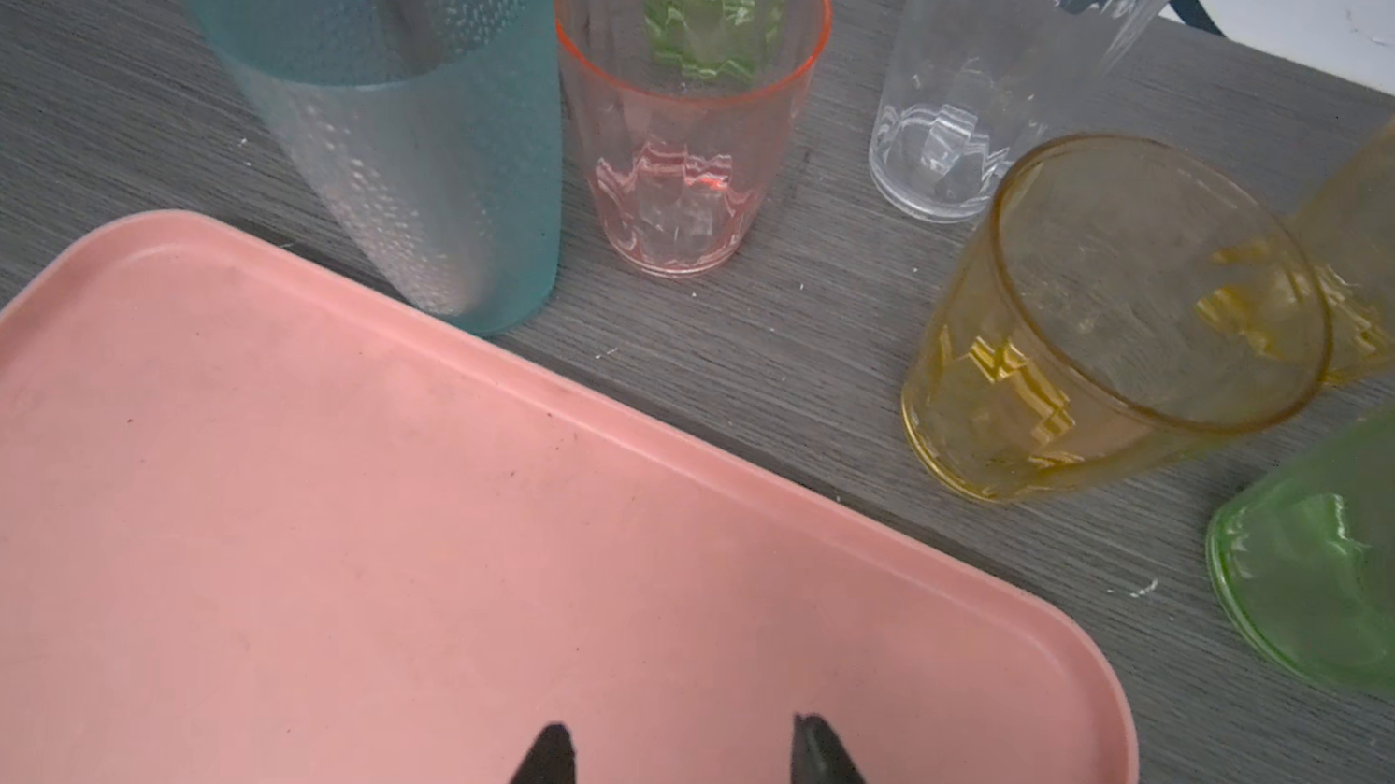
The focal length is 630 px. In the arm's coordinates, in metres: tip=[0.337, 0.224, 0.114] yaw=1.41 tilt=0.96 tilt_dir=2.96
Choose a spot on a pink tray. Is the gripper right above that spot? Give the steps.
Pink tray: pixel (220, 501)
Going straight down, the gripper lands at: (672, 745)
Error right in the image ≈ -0.145 m
Error up in the image ≈ 0.066 m
Image right, in the arm's axes = (cos(yaw), sin(yaw)) = (cos(1.41), sin(1.41)) = (0.160, 0.987)
Image up, in the arm's axes = (-sin(yaw), cos(yaw)) = (-0.987, 0.160)
Move = error right * image right + error up * image up = -0.145 * (0.160, 0.987) + 0.066 * (-0.987, 0.160) = (-0.088, -0.133) m
New position = tip + move = (0.337, 0.224) + (-0.088, -0.133) = (0.249, 0.091) m
Distance to move = sqrt((-0.088)^2 + (-0.133)^2) = 0.159 m
Lined up (within 0.02 m)? 0.159 >= 0.02, so no
